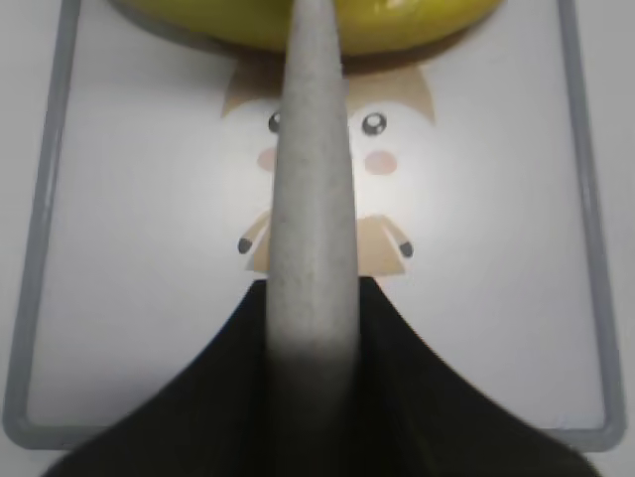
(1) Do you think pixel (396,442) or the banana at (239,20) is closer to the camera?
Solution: Pixel (396,442)
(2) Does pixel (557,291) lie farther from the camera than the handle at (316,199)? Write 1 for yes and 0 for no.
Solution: 1
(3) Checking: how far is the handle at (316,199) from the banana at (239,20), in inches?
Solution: Roughly 4.7 inches
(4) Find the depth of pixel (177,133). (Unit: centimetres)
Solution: Roughly 20.2 centimetres
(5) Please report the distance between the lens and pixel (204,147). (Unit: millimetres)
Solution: Roughly 201 millimetres
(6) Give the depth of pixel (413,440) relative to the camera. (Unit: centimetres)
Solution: Roughly 6.1 centimetres
